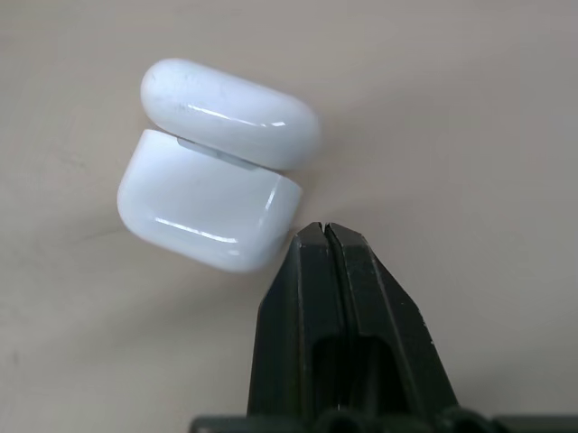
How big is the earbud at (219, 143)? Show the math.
True size ≈ 4.9 cm
Opposite edges: (180, 253), (242, 80)
Size in pixels = √((242 − 180)² + (253 − 80)²) = 184 px
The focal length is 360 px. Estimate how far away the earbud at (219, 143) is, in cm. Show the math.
Depth = focal length × true size ÷ size in pixels = 360 × 4.9 ÷ 184 = 9.6 cm
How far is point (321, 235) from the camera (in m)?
0.09
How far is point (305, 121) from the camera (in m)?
0.09
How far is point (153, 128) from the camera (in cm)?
10.4
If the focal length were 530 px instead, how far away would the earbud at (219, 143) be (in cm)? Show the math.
Depth = focal length × true size ÷ size in pixels = 530 × 4.9 ÷ 184 = 14.1 cm
